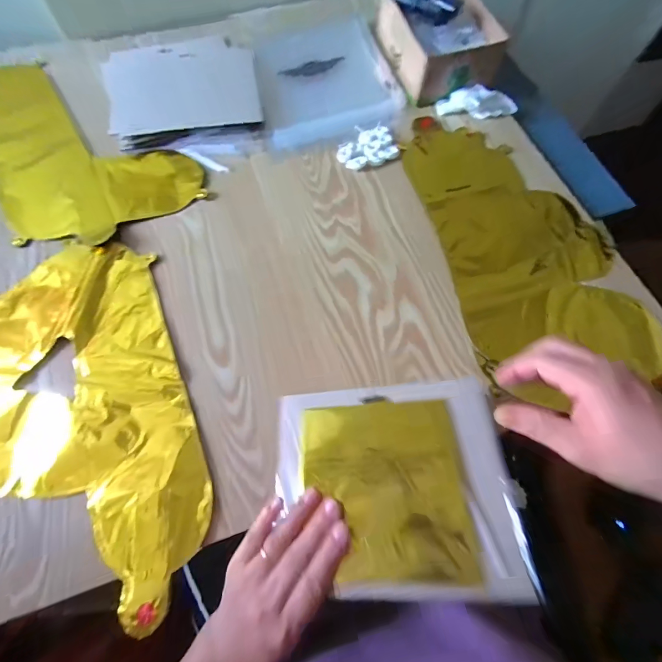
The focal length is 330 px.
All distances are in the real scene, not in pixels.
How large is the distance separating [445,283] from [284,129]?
0.336m

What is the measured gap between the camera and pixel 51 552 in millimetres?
308

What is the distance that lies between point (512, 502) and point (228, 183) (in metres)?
0.493

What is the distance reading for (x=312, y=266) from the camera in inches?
16.34

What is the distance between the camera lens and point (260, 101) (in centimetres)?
50.4

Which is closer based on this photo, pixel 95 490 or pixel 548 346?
pixel 548 346

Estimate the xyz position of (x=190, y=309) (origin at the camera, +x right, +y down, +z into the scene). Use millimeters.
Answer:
(-168, -25, 396)

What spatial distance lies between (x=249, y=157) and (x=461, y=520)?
1.687 ft

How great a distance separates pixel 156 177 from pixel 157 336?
238 mm

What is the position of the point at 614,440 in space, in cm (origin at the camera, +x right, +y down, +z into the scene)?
(18.1, 7.0, 21.3)

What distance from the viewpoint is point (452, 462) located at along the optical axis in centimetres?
28.0

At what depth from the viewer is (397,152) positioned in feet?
1.549

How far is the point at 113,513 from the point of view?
309mm

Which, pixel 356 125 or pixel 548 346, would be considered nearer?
pixel 548 346

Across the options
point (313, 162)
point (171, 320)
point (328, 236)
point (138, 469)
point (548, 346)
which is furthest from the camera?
point (313, 162)

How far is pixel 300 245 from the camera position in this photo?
0.429 metres

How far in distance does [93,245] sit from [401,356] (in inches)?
16.05

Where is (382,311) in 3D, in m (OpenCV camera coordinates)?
(0.061, -0.023, 0.392)

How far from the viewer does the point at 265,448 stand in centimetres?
34.2

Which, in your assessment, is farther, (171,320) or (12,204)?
(12,204)

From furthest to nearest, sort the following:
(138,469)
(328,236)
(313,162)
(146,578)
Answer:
(313,162)
(328,236)
(138,469)
(146,578)

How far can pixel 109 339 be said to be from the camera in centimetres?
37.6

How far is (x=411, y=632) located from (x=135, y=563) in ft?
0.788
